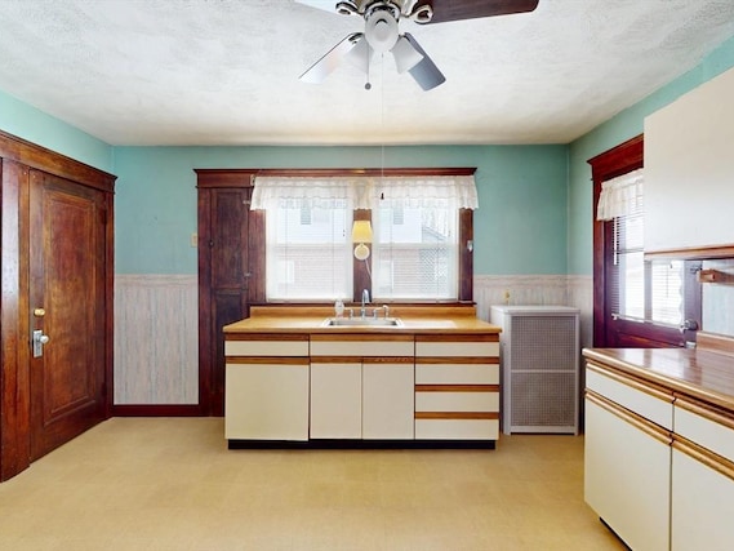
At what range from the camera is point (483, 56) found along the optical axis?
232 centimetres

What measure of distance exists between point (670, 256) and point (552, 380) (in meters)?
1.68

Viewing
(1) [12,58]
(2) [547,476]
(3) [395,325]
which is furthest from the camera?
(3) [395,325]

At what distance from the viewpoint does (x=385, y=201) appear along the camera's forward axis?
3.92m

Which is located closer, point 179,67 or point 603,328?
point 179,67

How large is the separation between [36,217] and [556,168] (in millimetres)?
4202

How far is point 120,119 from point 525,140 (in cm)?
331

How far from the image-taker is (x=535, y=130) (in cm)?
356

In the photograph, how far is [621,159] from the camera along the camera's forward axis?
3116mm

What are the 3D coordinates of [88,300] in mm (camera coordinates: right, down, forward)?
(-2345, 207, 3607)

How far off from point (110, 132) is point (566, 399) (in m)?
4.34

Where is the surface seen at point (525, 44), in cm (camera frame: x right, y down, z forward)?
(81, -118, 220)

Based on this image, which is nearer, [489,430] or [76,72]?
[76,72]

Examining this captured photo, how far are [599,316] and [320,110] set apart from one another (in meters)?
2.67

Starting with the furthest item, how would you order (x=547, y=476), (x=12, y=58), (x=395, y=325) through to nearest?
(x=395, y=325)
(x=547, y=476)
(x=12, y=58)

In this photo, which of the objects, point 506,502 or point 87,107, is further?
point 87,107

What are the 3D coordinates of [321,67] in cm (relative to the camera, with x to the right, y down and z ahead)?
(-20, -92, 190)

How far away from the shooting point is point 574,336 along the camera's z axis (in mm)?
3499

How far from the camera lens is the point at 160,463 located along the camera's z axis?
9.74 feet

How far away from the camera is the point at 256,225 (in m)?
3.90

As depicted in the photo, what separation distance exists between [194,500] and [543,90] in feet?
10.8

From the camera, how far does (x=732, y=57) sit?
2.18 m

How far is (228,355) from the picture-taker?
3.16m
